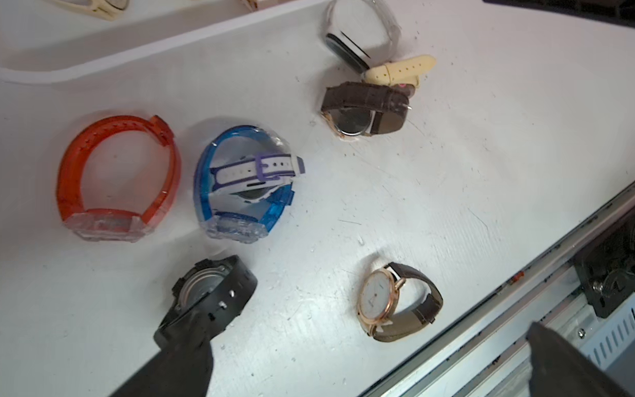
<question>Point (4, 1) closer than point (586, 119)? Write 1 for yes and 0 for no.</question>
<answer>1</answer>
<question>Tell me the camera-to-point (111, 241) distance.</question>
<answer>~25.2 cm</answer>
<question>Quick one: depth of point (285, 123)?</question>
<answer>~27.6 cm</answer>
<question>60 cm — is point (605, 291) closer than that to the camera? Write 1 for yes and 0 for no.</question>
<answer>1</answer>
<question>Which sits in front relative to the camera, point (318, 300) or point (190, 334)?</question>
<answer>point (190, 334)</answer>
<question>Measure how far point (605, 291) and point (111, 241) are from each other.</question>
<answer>~45.0 cm</answer>
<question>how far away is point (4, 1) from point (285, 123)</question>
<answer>~18.7 cm</answer>
